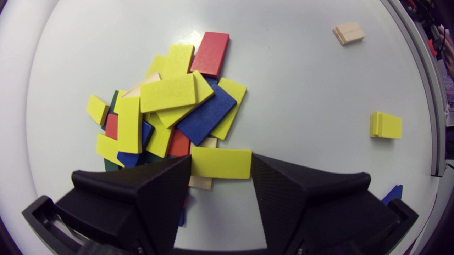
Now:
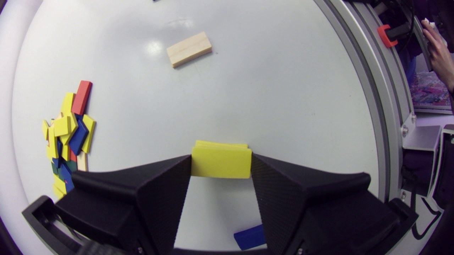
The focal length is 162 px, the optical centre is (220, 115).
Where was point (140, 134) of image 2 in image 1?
[325, 106]
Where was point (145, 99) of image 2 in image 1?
[325, 68]
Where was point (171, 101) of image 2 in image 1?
[348, 74]
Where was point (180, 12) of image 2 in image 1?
out of view
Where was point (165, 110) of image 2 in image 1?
[345, 82]
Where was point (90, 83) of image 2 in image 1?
[228, 37]
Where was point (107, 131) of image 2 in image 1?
[273, 104]
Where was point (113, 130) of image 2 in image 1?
[284, 101]
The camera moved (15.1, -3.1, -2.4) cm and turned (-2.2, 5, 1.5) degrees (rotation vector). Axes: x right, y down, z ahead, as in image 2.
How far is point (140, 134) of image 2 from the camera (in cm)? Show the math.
Same point in image 1: (325, 106)
Lens distortion: too large to triangulate
Depth by eye ≈ 14.1 cm
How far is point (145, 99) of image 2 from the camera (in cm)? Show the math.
Same point in image 1: (325, 68)
Lens distortion: too large to triangulate
Depth by eye ≈ 14.3 cm
